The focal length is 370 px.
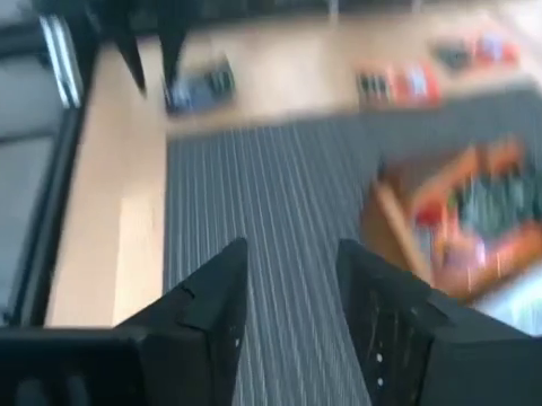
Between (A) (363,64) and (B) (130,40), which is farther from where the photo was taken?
(A) (363,64)

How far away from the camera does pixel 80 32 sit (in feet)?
1.327

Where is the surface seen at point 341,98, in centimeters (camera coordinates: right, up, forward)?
(7.0, 10.4, 37.1)

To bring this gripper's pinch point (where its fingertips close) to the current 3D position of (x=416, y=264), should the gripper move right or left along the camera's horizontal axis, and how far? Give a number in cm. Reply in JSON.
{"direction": "right", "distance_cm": 7.2}

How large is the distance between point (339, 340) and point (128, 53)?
30.0 cm

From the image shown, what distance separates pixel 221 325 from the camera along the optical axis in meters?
0.073

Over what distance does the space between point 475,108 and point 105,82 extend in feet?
1.273

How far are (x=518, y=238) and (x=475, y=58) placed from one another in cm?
27.1

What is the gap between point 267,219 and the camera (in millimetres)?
284

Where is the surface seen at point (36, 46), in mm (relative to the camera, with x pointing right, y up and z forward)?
(-278, 185, 422)

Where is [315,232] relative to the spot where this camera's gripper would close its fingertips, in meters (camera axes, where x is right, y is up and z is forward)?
(0.026, -0.003, 0.166)

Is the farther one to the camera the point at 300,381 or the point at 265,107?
the point at 265,107

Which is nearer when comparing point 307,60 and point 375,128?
point 375,128

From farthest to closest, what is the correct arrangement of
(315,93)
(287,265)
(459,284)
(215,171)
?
(315,93) → (215,171) → (287,265) → (459,284)

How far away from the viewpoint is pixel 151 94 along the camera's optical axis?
39.4 centimetres

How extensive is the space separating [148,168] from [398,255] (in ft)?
0.727

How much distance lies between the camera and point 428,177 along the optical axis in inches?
9.37

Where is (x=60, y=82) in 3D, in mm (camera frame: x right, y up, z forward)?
(-222, 127, 377)

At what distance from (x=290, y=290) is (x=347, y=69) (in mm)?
264

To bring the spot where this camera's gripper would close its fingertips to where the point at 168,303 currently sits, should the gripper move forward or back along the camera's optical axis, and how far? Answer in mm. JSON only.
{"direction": "back", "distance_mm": 42}

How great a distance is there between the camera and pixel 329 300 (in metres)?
0.241

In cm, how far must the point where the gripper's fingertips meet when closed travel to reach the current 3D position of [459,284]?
13.5

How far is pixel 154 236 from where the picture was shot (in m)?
0.280

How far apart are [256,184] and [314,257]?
3.26 inches

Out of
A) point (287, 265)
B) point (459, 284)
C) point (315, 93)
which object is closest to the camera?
point (459, 284)

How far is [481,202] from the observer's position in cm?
22.0

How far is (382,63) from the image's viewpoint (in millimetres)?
401
